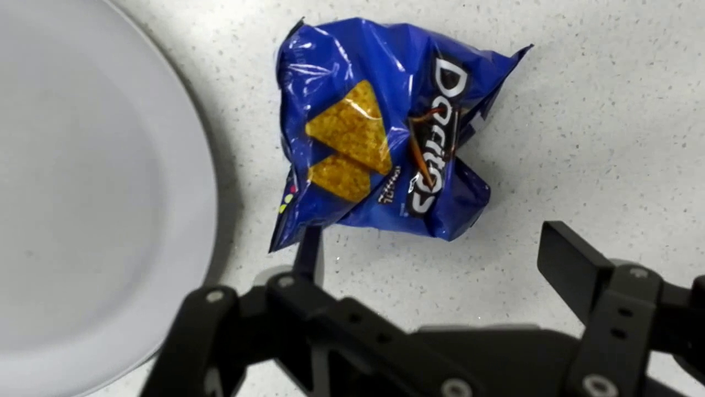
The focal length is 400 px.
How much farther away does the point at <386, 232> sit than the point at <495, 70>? 6.3 cm
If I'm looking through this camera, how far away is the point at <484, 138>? 26.0 cm
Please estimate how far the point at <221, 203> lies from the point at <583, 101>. 24.1 cm
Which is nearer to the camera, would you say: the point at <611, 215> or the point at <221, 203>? the point at <221, 203>
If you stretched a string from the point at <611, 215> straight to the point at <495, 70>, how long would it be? 15.8 cm
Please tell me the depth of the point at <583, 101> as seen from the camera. 26.4 cm
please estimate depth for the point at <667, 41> 26.2 cm
